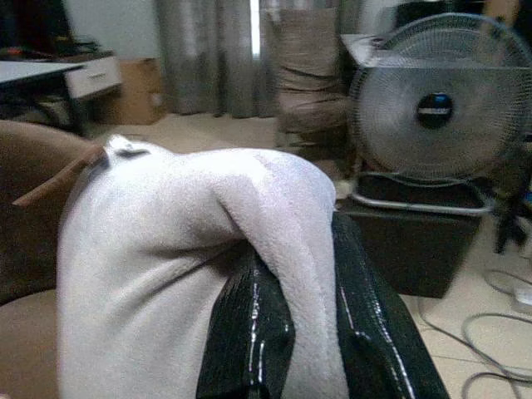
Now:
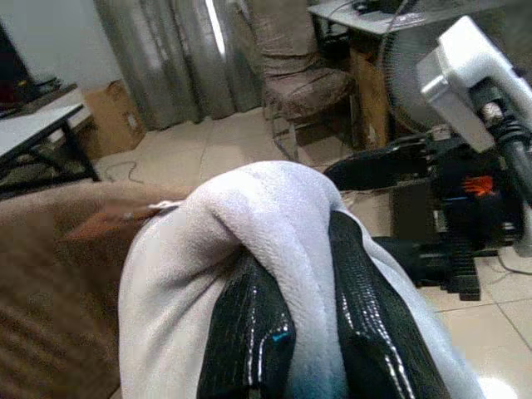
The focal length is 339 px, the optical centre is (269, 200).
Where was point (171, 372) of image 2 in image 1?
moved
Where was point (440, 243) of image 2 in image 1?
moved
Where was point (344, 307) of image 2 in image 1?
on the gripper
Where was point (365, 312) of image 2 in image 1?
on the gripper
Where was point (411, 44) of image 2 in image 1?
[383, 83]
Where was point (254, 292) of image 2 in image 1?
on the gripper
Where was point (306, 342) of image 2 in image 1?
moved
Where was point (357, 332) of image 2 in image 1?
on the gripper
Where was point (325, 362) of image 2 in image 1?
moved
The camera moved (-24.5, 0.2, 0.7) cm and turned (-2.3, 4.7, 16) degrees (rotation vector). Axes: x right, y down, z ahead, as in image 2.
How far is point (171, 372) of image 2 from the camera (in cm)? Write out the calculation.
Same point in image 1: it moved, so can't triangulate
Depth: about 9.5 cm
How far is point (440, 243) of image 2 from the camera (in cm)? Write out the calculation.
Same point in image 1: it moved, so can't triangulate
Depth: about 17.5 cm
